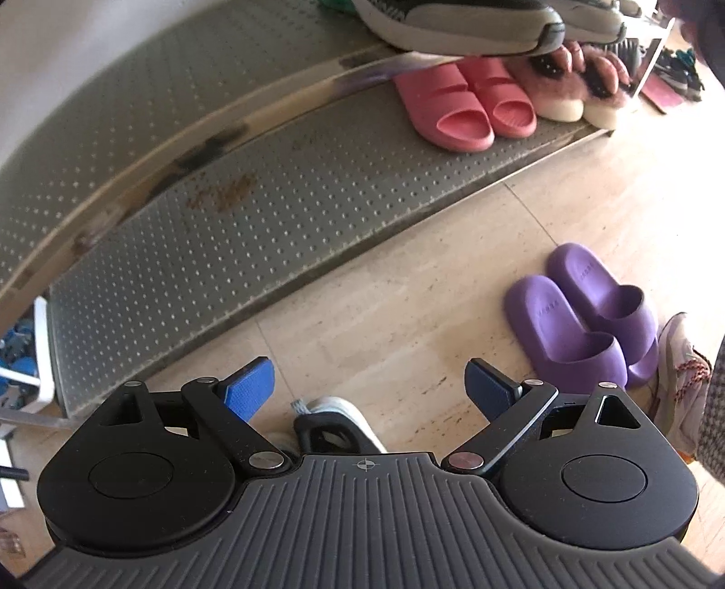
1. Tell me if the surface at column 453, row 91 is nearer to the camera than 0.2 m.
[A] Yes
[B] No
B
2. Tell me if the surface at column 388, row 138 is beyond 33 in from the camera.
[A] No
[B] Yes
A
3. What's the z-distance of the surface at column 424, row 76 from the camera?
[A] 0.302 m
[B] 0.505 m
B
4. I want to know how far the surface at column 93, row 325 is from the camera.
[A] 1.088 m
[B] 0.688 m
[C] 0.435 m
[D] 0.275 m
C
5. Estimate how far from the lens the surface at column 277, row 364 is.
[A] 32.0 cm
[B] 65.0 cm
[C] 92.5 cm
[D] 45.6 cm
D
